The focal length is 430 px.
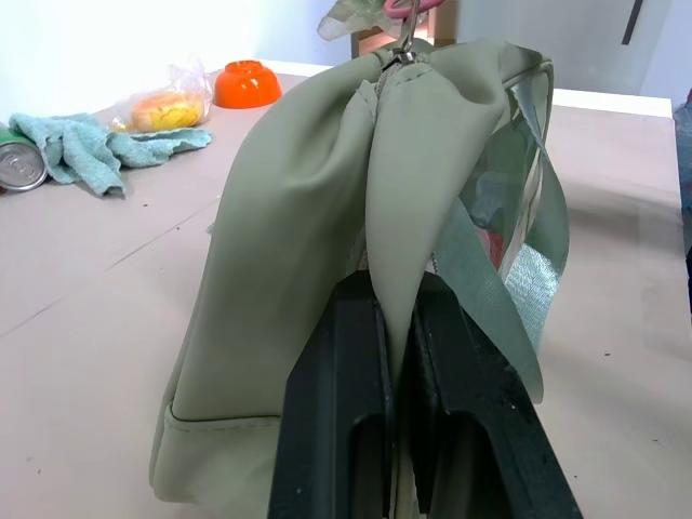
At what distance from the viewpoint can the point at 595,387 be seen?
224 mm

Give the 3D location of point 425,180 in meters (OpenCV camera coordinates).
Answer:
(0.015, -0.015, 0.081)

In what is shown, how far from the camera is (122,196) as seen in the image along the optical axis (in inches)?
17.17

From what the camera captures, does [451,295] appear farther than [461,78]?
No

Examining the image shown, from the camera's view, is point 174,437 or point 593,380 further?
point 593,380

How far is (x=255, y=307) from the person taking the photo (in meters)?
0.09

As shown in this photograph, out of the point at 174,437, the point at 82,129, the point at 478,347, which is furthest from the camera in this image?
the point at 82,129

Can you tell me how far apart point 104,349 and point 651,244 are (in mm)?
403

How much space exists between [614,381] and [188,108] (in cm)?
56.0

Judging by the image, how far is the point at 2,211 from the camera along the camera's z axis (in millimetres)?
421

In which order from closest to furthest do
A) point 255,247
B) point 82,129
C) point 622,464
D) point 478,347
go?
point 478,347 < point 255,247 < point 622,464 < point 82,129

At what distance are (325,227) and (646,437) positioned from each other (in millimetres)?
205

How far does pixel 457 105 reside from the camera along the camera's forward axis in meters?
0.09

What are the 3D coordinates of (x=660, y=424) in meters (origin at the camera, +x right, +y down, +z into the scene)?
(0.154, 0.081, 0.206)

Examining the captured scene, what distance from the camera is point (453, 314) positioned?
0.228 ft

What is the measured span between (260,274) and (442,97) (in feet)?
0.18

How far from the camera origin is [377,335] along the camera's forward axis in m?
0.06

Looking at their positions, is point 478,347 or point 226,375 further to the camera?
point 226,375

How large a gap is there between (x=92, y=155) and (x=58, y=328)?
25.5 centimetres

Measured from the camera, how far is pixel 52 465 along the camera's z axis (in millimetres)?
201

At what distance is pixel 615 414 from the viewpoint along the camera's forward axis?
0.21 metres

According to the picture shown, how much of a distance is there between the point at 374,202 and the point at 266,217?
22 millimetres

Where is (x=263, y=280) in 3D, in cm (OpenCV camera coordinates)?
(-1.8, 0.4, 9.0)
